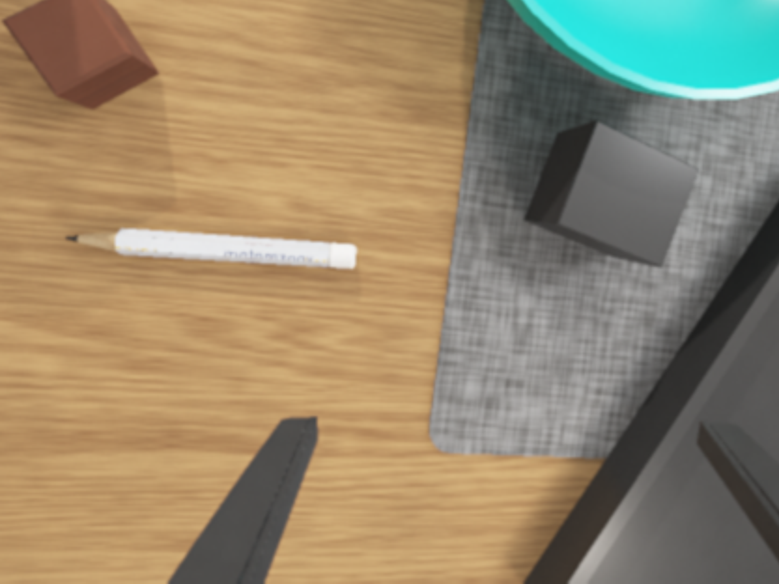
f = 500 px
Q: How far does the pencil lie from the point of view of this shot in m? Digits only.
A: 0.196
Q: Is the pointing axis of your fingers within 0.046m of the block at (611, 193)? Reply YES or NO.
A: NO
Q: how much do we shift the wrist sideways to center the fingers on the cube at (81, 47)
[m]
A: left: 0.134
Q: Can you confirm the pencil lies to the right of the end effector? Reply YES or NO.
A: NO
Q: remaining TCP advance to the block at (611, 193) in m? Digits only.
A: 0.099
